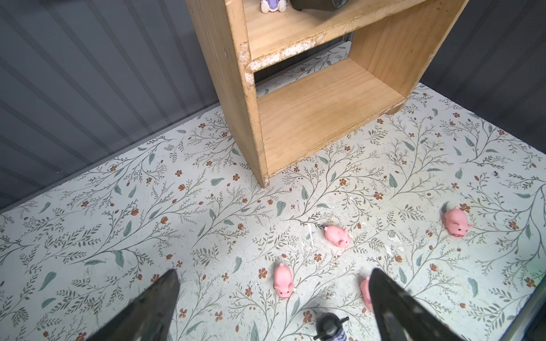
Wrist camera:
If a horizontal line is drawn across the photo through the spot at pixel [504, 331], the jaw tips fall above it.
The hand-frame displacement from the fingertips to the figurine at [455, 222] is 33 cm to the right, 15 cm down and 21 cm forward.
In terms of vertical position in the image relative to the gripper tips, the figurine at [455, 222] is further up.
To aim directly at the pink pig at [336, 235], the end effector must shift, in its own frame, down.
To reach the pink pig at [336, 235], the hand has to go right.
